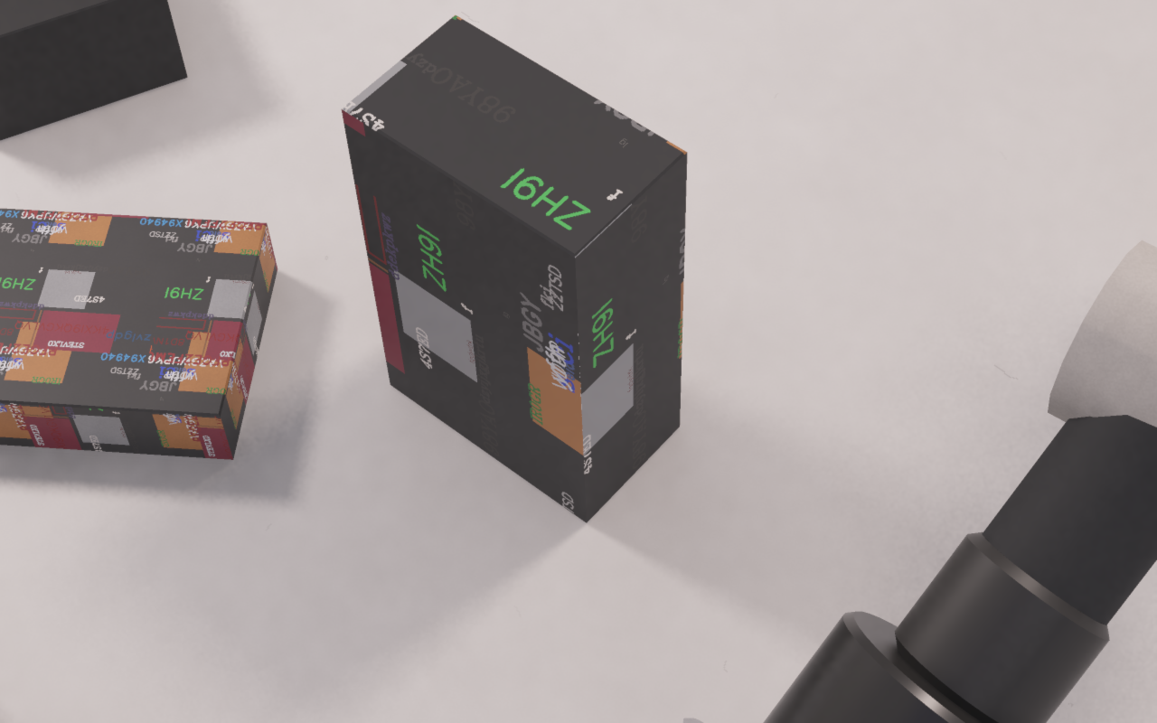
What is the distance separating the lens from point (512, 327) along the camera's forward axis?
2.319ft

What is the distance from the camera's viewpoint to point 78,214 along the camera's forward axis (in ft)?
2.74

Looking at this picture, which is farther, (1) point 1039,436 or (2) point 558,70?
(2) point 558,70

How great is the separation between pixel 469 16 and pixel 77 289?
244mm

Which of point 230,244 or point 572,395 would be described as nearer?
point 572,395

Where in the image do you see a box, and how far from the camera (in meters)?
(523,261), 0.669 meters

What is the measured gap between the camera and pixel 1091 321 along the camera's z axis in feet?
1.76

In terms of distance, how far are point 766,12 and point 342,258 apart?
9.52 inches

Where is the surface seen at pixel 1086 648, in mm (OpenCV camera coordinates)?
(140, 79, 544)

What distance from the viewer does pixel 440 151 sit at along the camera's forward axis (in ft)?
2.20

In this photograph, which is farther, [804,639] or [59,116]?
[59,116]

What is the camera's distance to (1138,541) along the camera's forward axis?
0.54 m

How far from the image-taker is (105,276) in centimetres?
81.6

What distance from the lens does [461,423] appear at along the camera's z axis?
79.5 centimetres

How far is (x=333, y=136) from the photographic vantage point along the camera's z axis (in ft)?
2.96

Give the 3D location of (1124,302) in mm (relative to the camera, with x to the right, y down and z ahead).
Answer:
(147, -16, 535)

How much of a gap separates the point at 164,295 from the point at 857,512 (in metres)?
0.29

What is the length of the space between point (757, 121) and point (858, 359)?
139 mm
